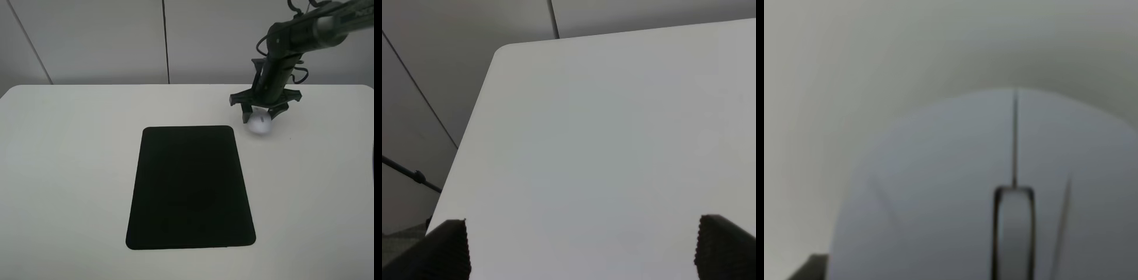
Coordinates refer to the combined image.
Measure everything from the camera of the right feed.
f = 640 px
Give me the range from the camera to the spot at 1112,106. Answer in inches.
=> 5.7 in.
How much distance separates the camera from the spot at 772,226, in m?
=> Maybe 0.153 m.
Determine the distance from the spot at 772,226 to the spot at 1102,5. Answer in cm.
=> It's about 9.0 cm.
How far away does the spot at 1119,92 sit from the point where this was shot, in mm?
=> Its depth is about 143 mm.
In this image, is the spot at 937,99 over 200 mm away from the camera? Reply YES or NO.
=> NO
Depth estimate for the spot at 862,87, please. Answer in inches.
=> It's about 5.7 in away.
